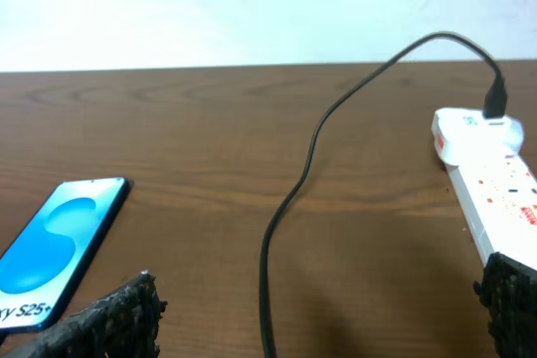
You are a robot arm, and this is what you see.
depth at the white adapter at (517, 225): 0.237 metres
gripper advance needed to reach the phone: 0.135 metres
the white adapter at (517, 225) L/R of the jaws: right
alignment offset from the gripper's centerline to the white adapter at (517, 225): 0.154 metres right, then 0.060 metres down
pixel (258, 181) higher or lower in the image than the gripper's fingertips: higher
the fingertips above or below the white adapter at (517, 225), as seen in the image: below
